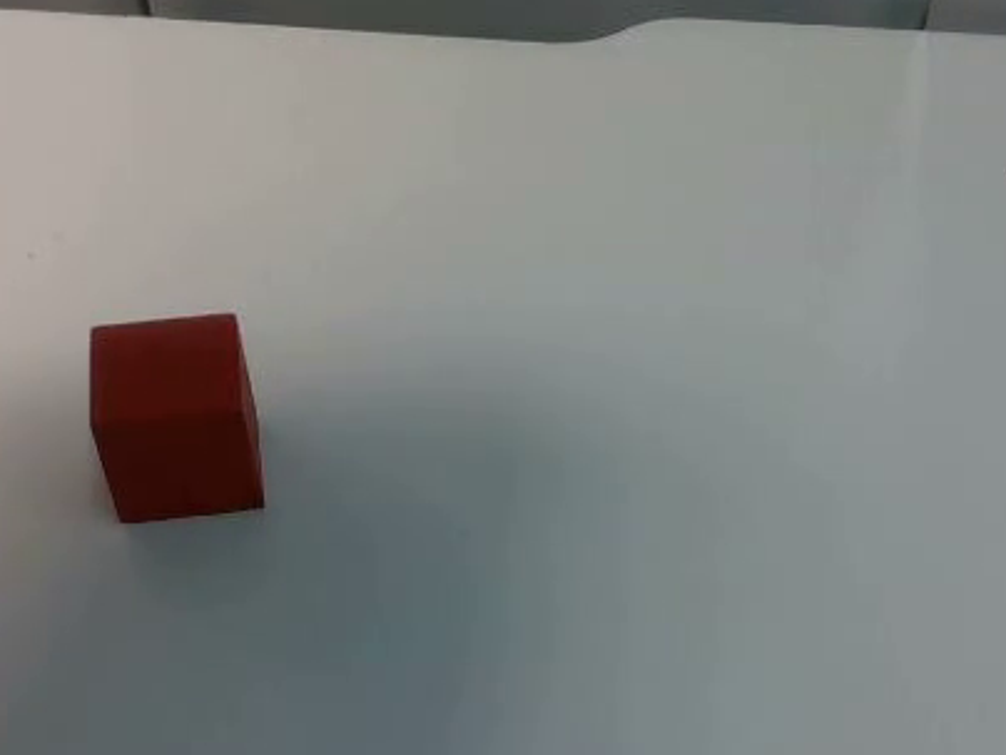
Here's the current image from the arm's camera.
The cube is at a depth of 0.49 metres.
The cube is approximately 0.05 metres in width.
